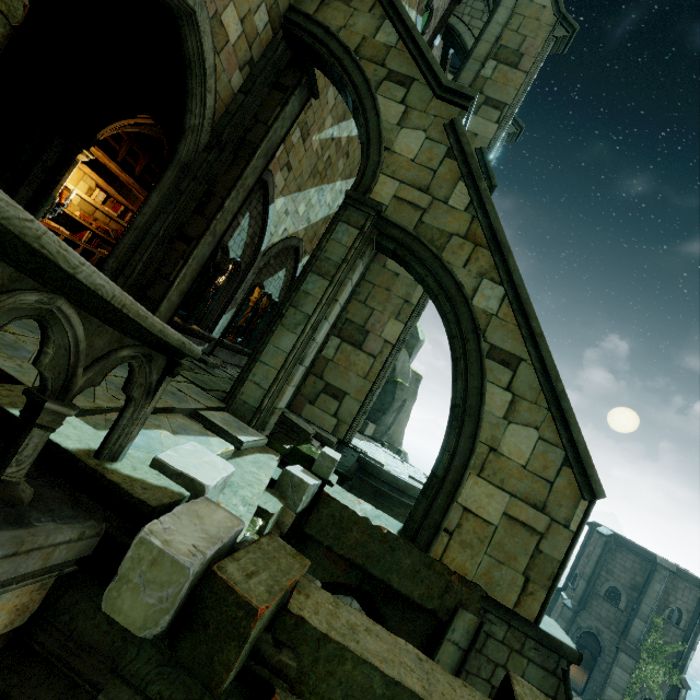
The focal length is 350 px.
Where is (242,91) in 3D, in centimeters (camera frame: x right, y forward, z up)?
(-227, 736, 544)

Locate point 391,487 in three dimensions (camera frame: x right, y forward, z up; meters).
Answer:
(1.18, 10.09, -3.96)

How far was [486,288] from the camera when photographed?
6312 mm

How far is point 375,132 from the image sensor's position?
6922 mm

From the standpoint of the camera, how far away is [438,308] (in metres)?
6.84

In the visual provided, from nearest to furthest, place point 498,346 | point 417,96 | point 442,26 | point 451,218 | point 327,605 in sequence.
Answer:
point 327,605 → point 498,346 → point 451,218 → point 417,96 → point 442,26

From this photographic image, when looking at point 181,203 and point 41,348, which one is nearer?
point 41,348

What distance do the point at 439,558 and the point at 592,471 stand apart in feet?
9.28

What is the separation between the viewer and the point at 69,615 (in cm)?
218

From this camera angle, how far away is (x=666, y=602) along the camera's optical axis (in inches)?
845

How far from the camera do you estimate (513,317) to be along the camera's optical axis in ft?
20.3

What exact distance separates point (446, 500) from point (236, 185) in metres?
7.24

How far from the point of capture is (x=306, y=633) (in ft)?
6.58

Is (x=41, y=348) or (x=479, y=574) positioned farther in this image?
(x=479, y=574)

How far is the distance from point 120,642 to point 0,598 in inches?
27.9

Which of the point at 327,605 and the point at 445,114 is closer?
the point at 327,605

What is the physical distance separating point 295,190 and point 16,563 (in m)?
11.8

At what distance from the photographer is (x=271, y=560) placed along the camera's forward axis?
7.48 feet

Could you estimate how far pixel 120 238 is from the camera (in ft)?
22.4

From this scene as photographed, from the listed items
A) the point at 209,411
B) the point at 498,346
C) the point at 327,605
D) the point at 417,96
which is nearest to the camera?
the point at 327,605

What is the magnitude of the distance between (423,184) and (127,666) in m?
7.39

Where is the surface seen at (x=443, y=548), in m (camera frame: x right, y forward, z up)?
(1.52, 5.71, -3.24)

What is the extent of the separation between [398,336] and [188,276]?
5.90m
